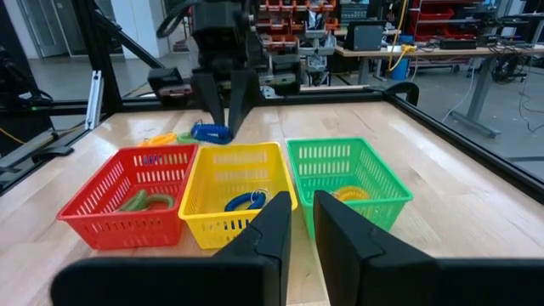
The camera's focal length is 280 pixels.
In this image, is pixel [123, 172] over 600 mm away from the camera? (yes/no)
No
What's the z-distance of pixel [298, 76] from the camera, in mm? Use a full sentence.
Seen from the camera, pixel [298, 76] lies at a depth of 338 mm.
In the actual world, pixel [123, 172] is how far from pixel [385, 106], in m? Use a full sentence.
The distance from pixel [123, 172] to pixel [385, 106] is 0.594 m.
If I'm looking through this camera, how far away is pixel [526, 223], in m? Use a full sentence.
The depth of pixel [526, 223] is 0.307 m.
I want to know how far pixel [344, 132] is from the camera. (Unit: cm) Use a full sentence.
The camera sees pixel [344, 132] at a depth of 55.2 cm.
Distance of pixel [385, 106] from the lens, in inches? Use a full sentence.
Pixel [385, 106] sits 27.1 in from the camera.
